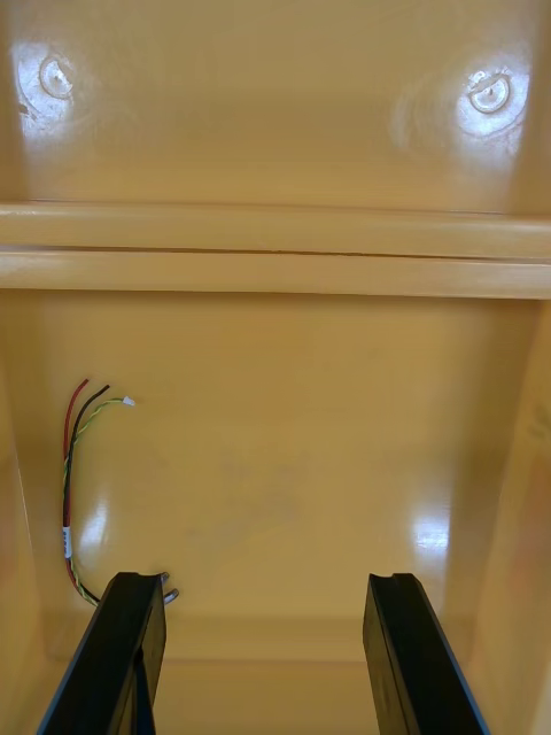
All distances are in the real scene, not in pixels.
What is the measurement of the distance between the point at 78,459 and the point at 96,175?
0.531 feet

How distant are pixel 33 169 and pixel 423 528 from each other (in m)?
0.304

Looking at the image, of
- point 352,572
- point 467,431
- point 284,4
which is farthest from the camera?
point 352,572

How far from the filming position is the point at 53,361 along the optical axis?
0.833 feet

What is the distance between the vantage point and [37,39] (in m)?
0.208

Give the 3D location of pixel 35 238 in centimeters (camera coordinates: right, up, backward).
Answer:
(-9.0, 5.0, -17.5)

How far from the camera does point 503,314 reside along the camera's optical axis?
0.817ft

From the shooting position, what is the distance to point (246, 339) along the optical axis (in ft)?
0.826

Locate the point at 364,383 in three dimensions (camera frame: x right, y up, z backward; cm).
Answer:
(5.7, -0.9, -26.0)

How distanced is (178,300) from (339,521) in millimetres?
169

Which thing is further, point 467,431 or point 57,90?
point 467,431

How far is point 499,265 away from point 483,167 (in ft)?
0.263

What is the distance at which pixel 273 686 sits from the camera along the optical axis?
31.4 centimetres

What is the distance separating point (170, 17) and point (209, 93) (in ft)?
0.116

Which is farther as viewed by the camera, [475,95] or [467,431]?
[467,431]

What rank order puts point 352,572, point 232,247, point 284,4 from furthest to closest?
point 352,572 → point 284,4 → point 232,247

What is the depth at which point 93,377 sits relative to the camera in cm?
25.7

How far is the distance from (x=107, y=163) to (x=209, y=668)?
1.092 feet

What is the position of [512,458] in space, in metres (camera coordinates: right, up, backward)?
(0.149, -0.055, -0.272)

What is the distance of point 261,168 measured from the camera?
0.226 metres

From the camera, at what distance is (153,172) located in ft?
0.741

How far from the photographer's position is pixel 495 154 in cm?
22.6

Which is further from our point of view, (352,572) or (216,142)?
(352,572)
